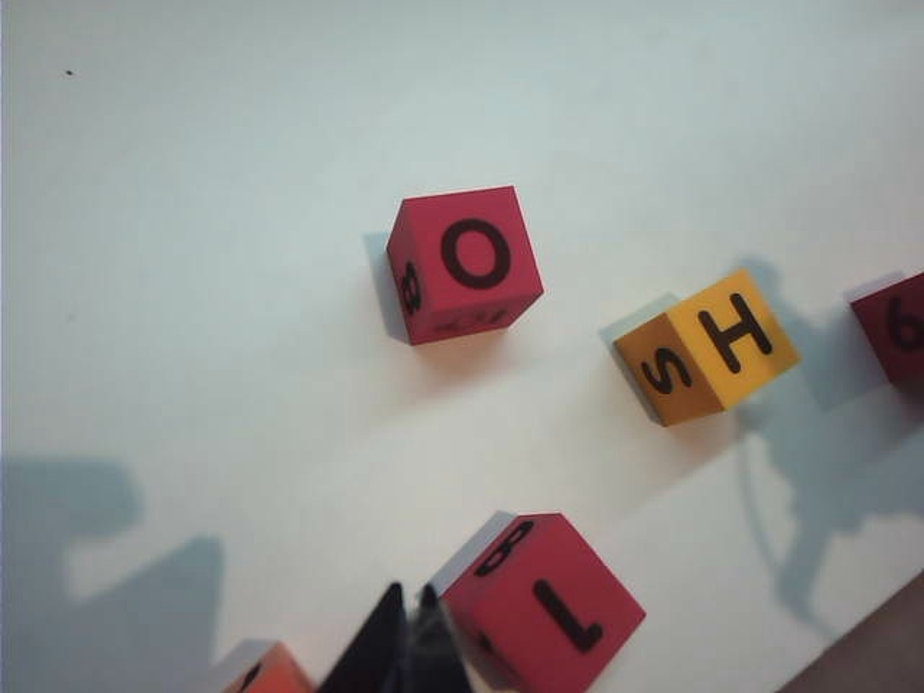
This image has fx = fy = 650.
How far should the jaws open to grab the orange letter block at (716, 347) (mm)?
approximately 68 mm
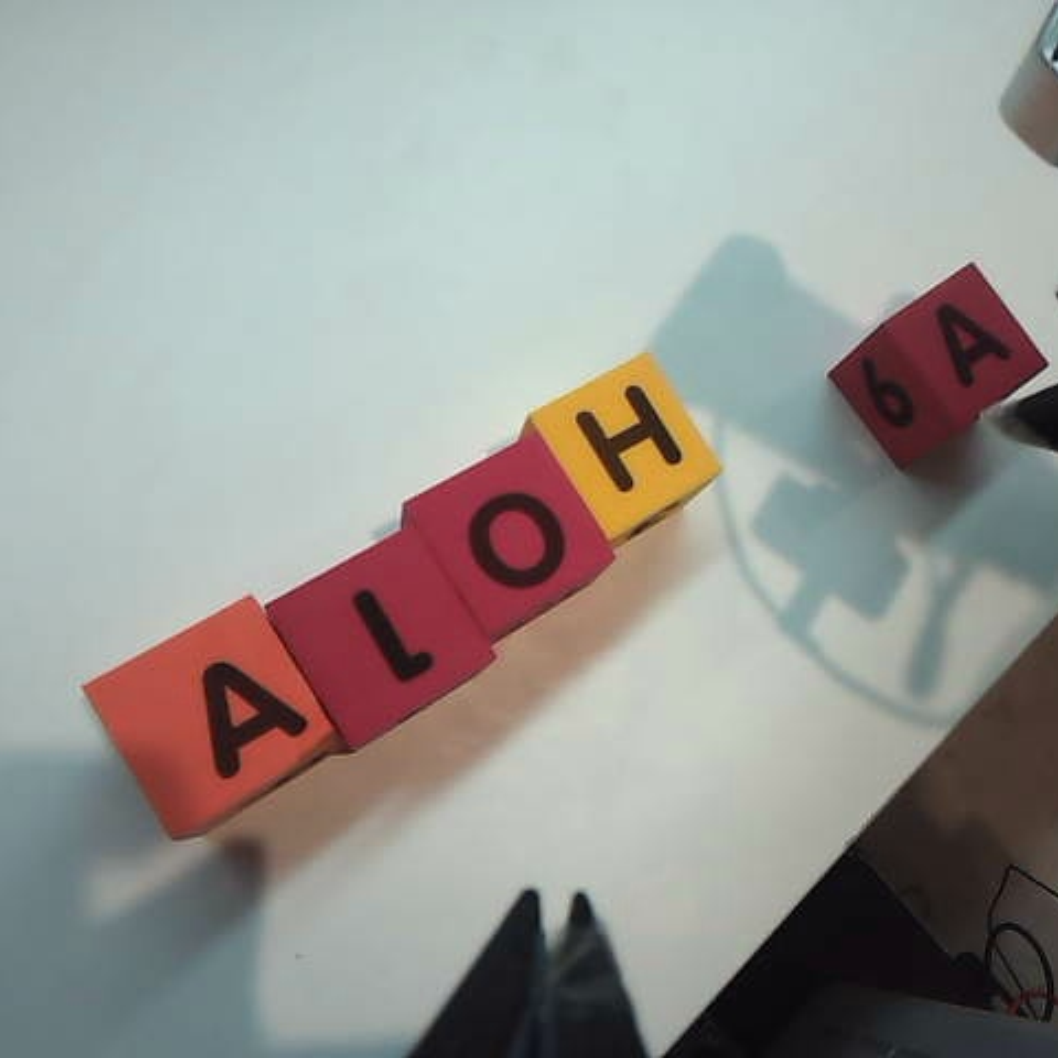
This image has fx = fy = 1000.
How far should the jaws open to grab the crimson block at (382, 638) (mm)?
approximately 50 mm
